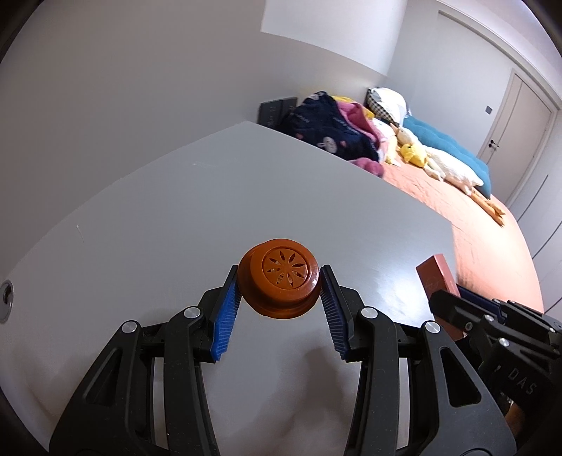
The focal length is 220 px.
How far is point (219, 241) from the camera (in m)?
0.222
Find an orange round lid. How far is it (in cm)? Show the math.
Location: (278, 273)
Endpoints: (237, 281), (318, 276)
Size in pixels = sqrt((318 - 237)^2 + (281 - 276)^2) = 81 px
Real size ≈ 4.1 cm
Depth = focal length * real size / size in pixels = 220 * 4.1 / 81 = 11.1 cm
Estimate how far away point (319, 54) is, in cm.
54.1
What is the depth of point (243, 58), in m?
0.331
